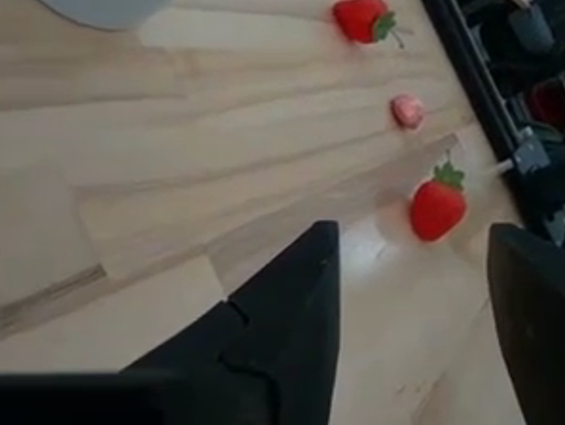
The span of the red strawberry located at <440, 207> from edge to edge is 1.5in.
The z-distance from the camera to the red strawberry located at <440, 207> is 17.6in.
